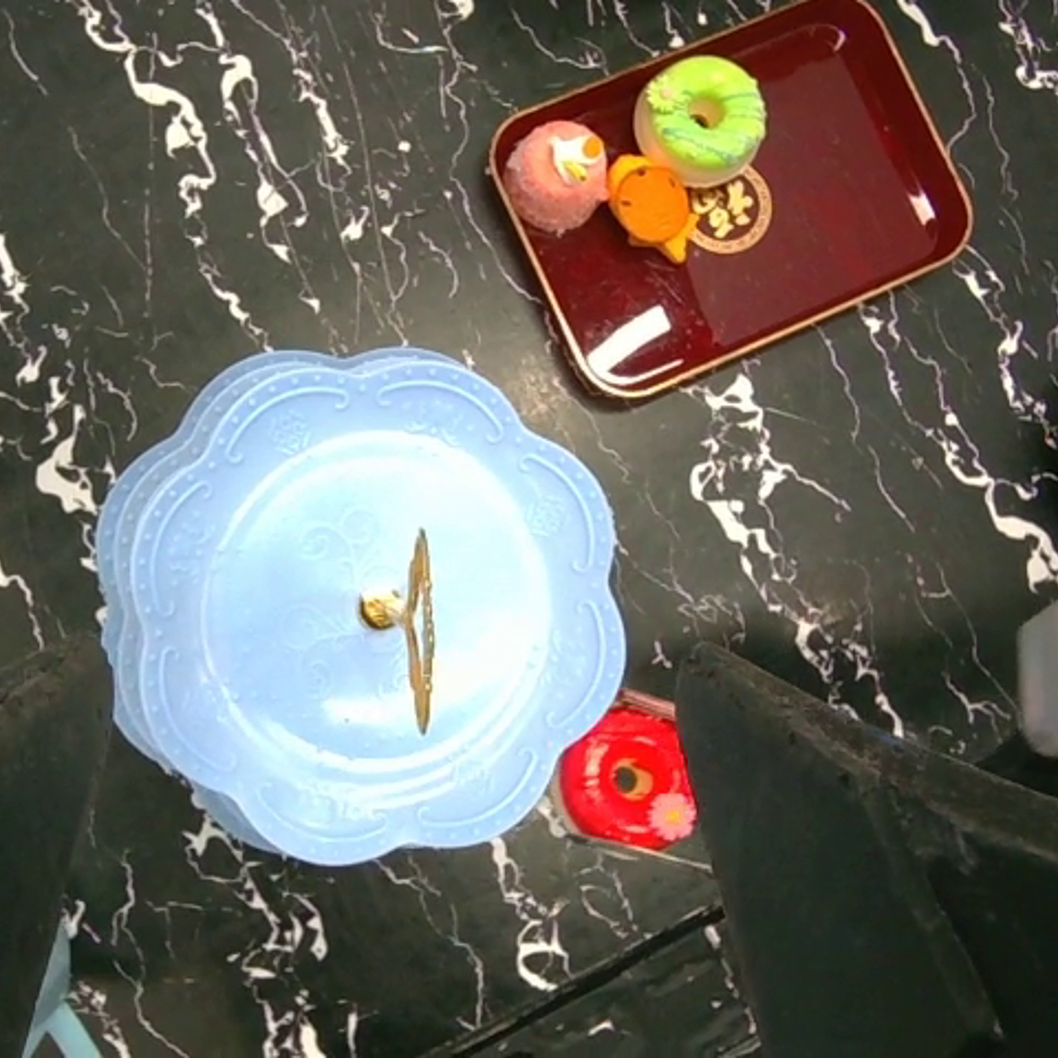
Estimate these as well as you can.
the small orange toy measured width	5.0 cm
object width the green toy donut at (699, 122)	6.7 cm
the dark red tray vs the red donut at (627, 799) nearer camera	The red donut
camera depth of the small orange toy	50.6 cm
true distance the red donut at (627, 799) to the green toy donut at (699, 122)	36.3 cm
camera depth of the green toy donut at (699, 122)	52.0 cm
